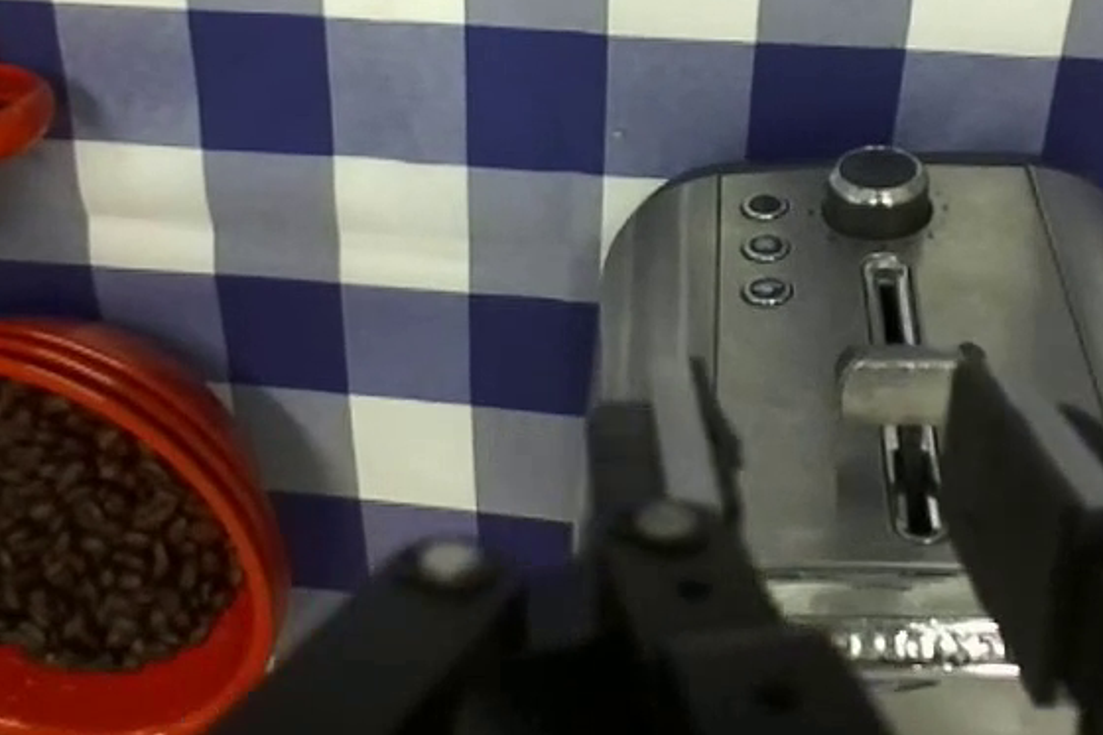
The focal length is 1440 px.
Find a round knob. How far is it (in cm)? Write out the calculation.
Location: (873, 182)
Edge pixels: (828, 193), (928, 193)
Apparent size = 928 - 828 = 100 px
Physical size ≈ 2.4 cm
Depth = focal length · physical size / apparent size = 1440 · 2.4 / 100 = 34.6 cm
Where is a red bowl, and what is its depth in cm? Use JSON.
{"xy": [103, 714], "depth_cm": 48.5}
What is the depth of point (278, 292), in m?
0.459
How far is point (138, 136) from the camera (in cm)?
43.7
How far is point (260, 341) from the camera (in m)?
0.468
